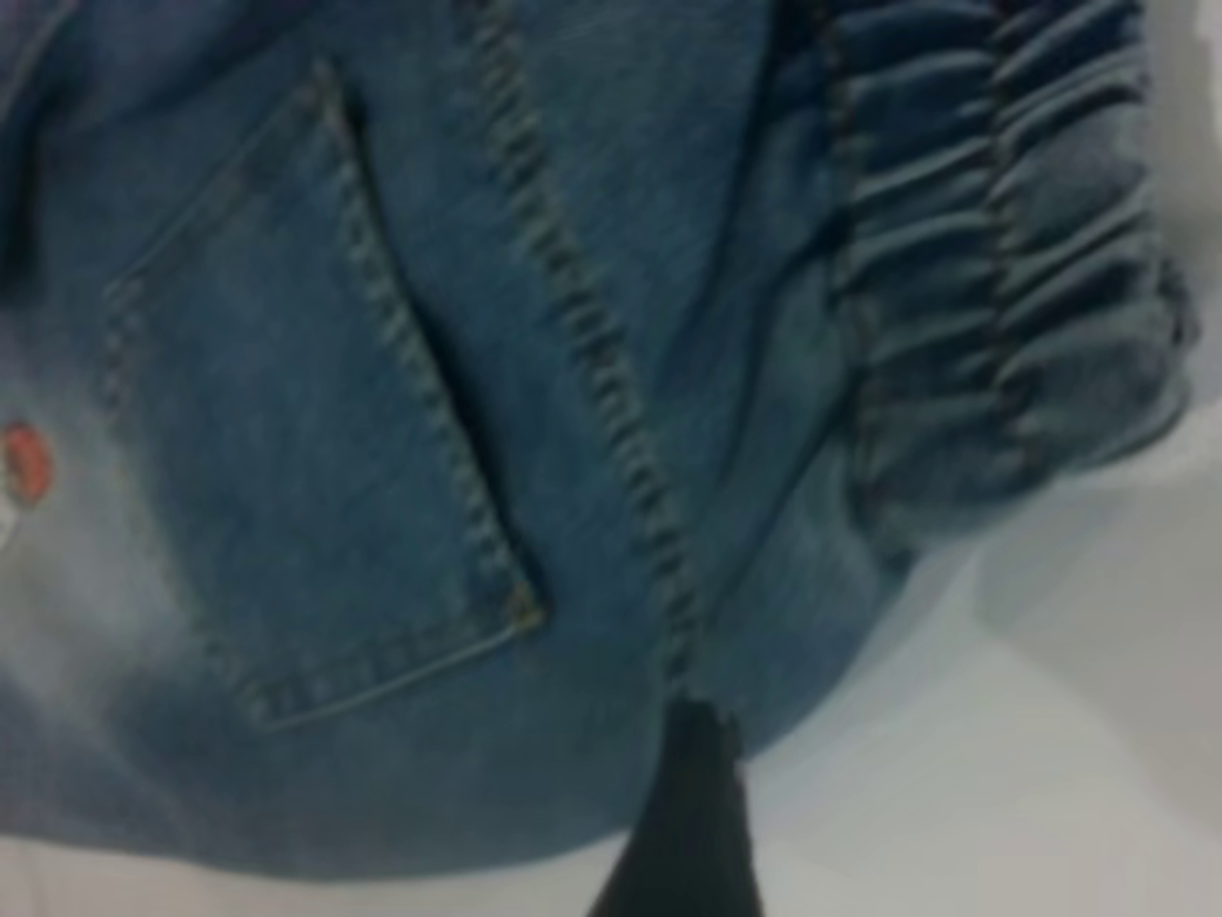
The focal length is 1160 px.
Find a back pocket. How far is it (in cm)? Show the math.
Pixel: (308, 476)
Edges: (201, 193), (393, 690)
Span in the image = √((393 - 201)² + (690 - 193)²) = 533 px
Real span ≈ 12.6 cm
Distance = focal length × real span / span in the image = 1160 × 12.6 / 533 = 27.4 cm
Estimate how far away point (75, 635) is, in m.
0.366
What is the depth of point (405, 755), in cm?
27.1
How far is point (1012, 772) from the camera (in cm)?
17.5
